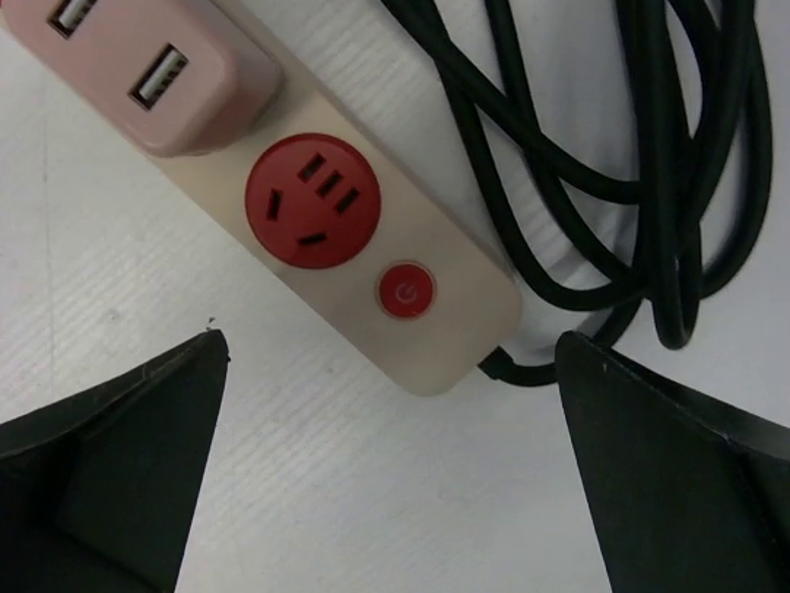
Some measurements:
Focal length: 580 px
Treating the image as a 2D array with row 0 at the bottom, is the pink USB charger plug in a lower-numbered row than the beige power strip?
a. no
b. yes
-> a
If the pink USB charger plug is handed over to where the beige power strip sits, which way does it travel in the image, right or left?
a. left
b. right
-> b
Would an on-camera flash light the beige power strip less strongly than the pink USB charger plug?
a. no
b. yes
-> b
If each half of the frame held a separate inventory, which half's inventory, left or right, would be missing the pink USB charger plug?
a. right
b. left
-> a
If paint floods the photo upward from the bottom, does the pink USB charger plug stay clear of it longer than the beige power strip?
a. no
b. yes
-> b
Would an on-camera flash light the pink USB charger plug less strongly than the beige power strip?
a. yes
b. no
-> b
